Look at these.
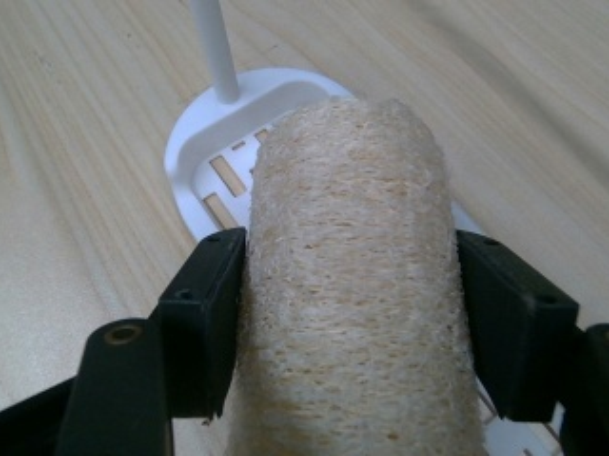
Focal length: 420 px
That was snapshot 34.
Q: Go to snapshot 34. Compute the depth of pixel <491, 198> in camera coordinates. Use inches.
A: 5.4in
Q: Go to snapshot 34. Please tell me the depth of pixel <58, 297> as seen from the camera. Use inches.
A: 5.0in
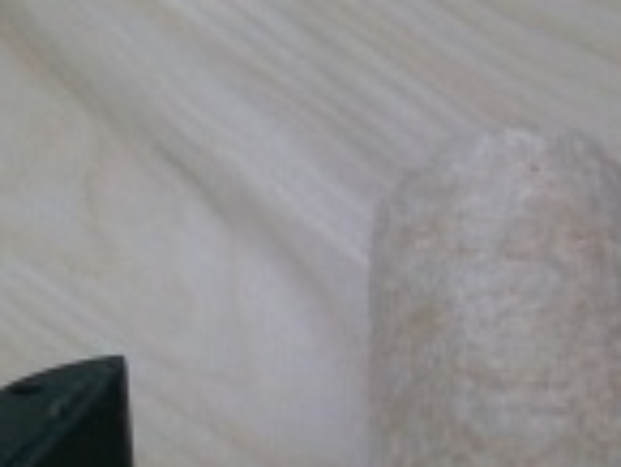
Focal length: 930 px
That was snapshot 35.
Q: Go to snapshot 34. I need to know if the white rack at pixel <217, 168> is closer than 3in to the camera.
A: no
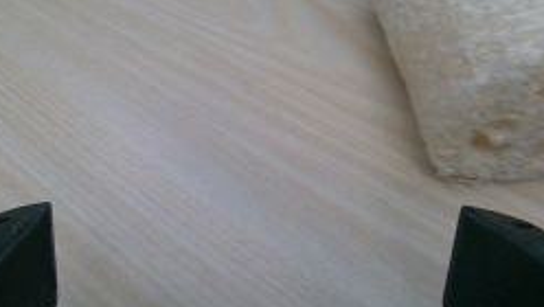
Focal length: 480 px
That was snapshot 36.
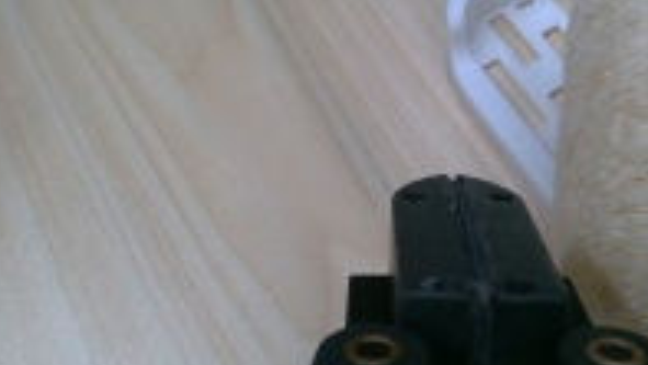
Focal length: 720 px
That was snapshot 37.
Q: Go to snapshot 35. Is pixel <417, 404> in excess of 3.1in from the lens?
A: yes
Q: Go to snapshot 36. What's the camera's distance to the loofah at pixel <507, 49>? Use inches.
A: 4.5in
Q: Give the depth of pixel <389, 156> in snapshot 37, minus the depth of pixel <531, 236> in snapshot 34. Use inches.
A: 1.8in
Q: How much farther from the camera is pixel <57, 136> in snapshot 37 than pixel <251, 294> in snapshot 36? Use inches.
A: 3.1in
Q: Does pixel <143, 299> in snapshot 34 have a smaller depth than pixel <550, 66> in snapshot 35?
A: yes
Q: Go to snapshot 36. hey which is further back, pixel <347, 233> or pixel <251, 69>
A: pixel <251, 69>
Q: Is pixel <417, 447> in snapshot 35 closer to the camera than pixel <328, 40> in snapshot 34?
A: yes
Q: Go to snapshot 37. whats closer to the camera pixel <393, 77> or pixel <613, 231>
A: pixel <613, 231>
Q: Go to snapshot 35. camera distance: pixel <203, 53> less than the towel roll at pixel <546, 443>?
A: no
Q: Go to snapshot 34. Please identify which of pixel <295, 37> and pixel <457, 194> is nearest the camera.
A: pixel <457, 194>
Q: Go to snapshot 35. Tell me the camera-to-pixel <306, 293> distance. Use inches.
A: 7.3in
